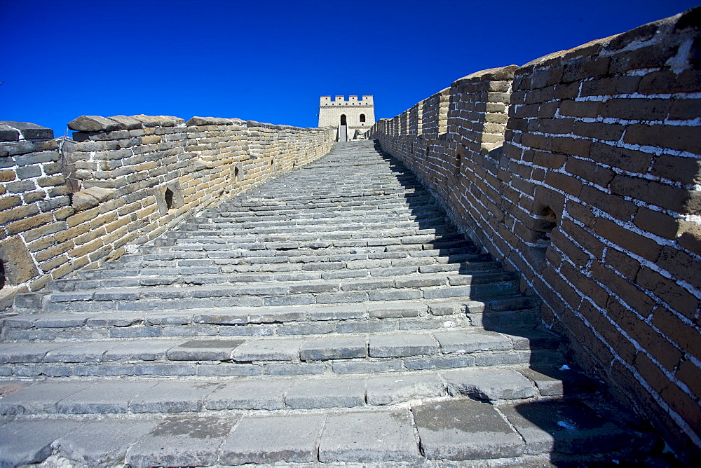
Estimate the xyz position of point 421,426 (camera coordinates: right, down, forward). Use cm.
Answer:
(46, 123, 208)

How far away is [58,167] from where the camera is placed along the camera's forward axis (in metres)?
3.89

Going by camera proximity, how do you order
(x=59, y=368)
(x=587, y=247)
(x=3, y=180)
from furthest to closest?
(x=3, y=180) > (x=59, y=368) > (x=587, y=247)

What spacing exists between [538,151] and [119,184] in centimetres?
535

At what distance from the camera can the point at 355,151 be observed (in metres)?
16.4

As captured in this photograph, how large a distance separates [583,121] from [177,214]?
5969 millimetres

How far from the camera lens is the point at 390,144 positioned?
13523 mm

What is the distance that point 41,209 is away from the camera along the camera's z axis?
3729mm

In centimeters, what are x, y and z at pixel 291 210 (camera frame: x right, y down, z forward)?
(-114, -46, 633)

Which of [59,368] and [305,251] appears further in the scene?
[305,251]

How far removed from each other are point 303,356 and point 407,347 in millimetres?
859

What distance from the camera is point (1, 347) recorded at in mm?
3115

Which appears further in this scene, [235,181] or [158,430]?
[235,181]

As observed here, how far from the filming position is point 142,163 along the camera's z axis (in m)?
5.16

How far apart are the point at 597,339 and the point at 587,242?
67 centimetres

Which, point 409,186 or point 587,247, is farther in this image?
point 409,186

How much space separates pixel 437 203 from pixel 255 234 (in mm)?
3248

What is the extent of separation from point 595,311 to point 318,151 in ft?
48.1

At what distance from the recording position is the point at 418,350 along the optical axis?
2.63 metres

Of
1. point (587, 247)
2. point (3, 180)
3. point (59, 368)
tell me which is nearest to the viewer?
point (587, 247)

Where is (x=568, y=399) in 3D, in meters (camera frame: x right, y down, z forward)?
(1.47, 1.12, 2.19)

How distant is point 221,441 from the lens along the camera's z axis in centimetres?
206

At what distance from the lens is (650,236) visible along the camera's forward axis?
185 centimetres
